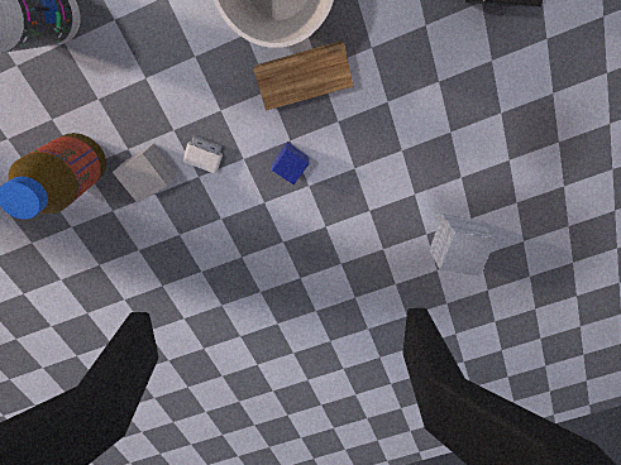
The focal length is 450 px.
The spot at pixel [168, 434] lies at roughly 24.2 inches from the camera.
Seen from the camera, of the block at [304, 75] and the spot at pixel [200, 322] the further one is the spot at pixel [200, 322].
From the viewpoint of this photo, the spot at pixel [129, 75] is 16.4 inches away.
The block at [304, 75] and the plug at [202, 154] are 4.8 inches apart.
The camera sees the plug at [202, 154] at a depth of 17.2 inches.
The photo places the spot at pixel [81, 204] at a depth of 18.4 inches.
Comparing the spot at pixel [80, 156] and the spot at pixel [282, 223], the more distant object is the spot at pixel [282, 223].
